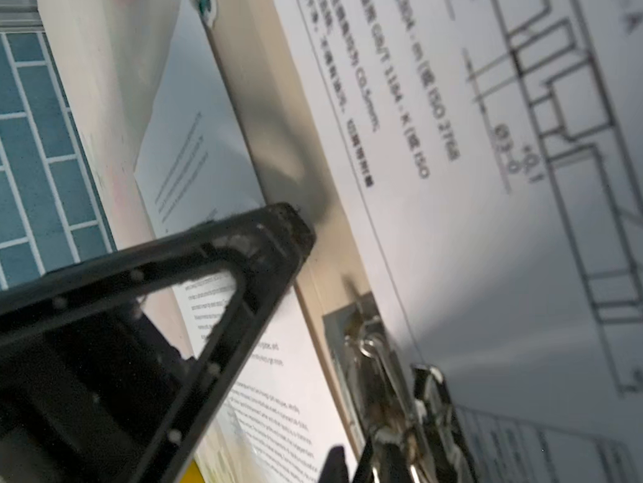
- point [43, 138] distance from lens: 0.61 meters
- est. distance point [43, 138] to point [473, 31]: 0.69 meters
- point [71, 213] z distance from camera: 0.62 meters
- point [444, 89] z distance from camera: 0.07 meters
